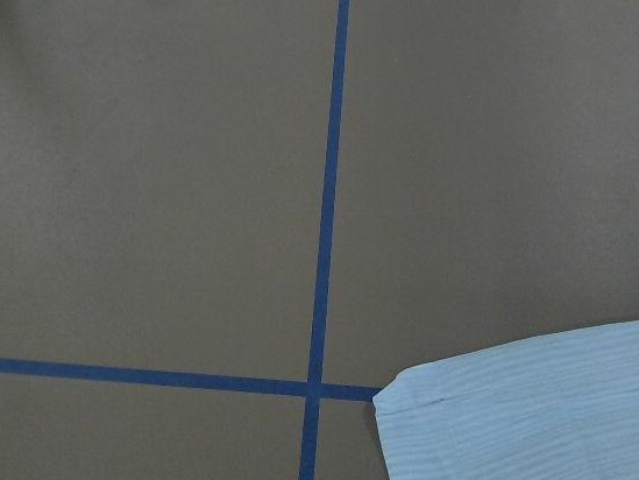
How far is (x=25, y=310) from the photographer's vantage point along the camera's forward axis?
0.400 m

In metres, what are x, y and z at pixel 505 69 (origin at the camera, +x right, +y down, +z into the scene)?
(0.170, -0.156, 0.490)

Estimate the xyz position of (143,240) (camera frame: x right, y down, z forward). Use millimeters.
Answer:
(-136, 0, 422)

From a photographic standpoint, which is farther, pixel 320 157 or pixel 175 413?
pixel 320 157

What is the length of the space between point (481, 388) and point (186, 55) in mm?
375

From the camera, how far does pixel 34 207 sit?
430mm

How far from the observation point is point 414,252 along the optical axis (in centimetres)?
42.1

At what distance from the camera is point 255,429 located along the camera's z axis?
372 mm

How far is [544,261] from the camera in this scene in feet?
1.379

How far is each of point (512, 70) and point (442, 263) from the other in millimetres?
204

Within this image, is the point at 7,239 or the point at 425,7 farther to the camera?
the point at 425,7

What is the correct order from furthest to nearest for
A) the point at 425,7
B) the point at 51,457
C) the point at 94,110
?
the point at 425,7
the point at 94,110
the point at 51,457

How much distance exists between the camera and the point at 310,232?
1.398 ft

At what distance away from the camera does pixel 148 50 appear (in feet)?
1.610

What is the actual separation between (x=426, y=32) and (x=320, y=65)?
0.354ft

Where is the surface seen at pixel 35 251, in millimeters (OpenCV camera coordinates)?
(-218, 8, 417)

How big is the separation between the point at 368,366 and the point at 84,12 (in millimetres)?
415

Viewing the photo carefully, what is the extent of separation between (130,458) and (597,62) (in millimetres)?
509

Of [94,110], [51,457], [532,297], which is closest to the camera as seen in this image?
[51,457]

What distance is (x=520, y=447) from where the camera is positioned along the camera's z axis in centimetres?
36.7

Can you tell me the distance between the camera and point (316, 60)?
49.0 cm

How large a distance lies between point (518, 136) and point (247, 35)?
0.261m
